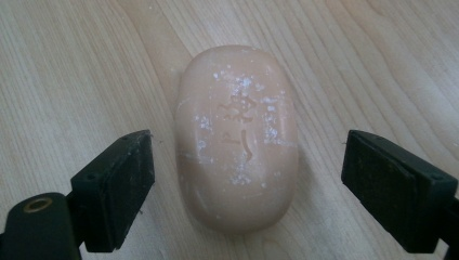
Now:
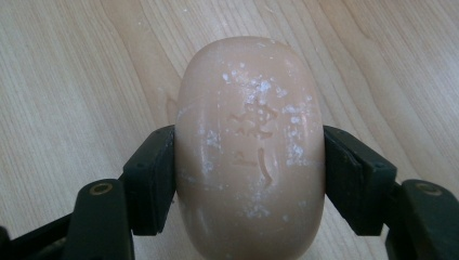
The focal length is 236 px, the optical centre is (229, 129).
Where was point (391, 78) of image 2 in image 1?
[407, 52]
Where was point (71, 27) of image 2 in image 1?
[82, 13]
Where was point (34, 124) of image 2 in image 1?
[43, 108]
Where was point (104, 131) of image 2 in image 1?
[115, 114]
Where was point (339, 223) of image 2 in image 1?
hidden
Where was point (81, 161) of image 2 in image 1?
[92, 145]
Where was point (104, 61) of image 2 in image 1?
[115, 44]
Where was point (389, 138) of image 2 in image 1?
[411, 111]
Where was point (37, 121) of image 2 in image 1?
[46, 106]
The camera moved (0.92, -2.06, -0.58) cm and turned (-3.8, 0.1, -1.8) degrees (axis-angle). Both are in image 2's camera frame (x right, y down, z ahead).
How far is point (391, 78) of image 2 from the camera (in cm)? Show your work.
Same point in image 1: (407, 52)
Lens distortion: small
With the camera's turn undone = (407, 52) rotated by (3.8, -0.1, 1.8) degrees = (413, 40)
Disparity in y = 40 - 78 = -38 px
Pixels from centre = 40 - 129 = -89 px
Depth = (focal length * move down - pixels from centre * move ahead) / disparity = (236 * (-2.06) - (-89) * (-0.58)) / (-38) = (-486.16 - 51.62) / (-38) = -537.78 / (-38) = 14.2 cm
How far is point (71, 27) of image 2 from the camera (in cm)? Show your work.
Same point in image 1: (82, 13)
Lens distortion: small
With the camera's turn undone = (82, 13) rotated by (3.8, -0.1, 1.8) degrees = (80, -12)
Disparity in y = -12 - 27 = -39 px
Pixels from centre = -12 - 129 = -141 px
Depth = (focal length * move down - pixels from centre * move ahead) / disparity = (236 * (-2.06) - (-141) * (-0.58)) / (-39) = (-486.16 - 81.78) / (-39) = -567.94 / (-39) = 14.6 cm
